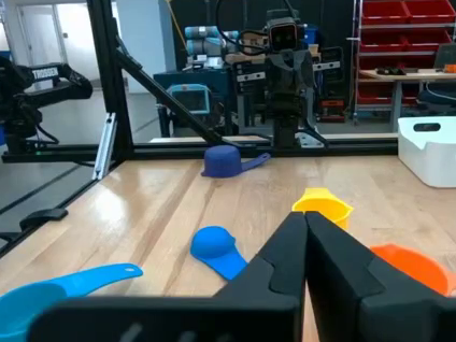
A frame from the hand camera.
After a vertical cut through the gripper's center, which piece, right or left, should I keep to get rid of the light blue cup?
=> right
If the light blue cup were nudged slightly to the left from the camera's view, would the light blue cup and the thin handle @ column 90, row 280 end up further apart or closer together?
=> further apart
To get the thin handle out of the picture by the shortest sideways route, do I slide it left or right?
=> left
